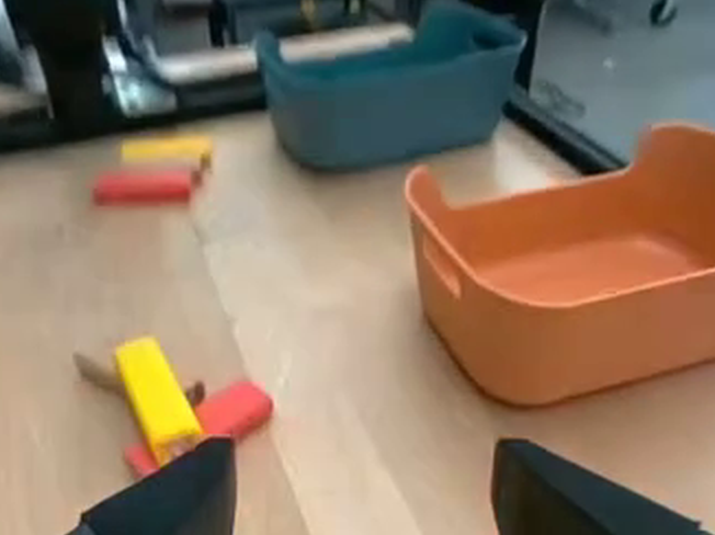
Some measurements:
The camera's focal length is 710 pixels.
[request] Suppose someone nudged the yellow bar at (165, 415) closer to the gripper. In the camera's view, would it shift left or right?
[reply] right
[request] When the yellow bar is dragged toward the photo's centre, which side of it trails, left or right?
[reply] left
